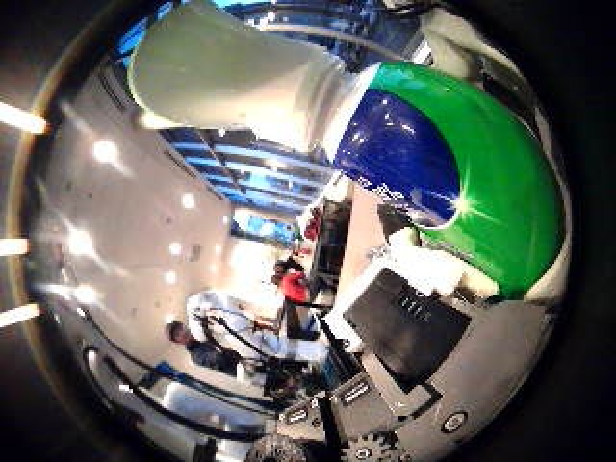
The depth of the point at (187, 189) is 3.4 m.
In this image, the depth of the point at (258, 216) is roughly 6.2 m.
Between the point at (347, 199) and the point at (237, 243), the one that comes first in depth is the point at (347, 199).
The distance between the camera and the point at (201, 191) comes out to 4.0 m.
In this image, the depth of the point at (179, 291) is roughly 3.4 m.
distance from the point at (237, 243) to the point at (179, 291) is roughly 3.1 m
